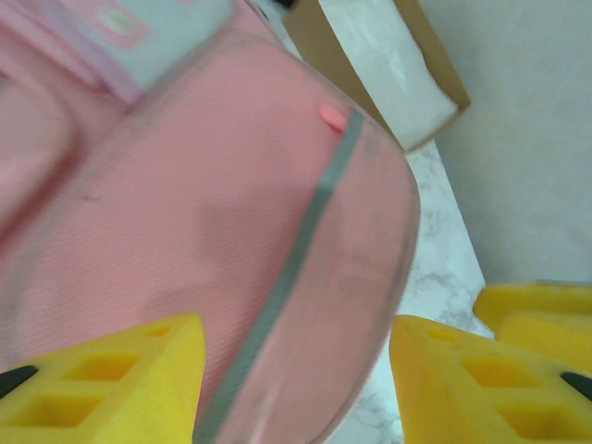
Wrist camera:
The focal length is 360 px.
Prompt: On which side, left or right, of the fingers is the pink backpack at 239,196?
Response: left

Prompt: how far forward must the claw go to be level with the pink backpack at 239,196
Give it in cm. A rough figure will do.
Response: 9

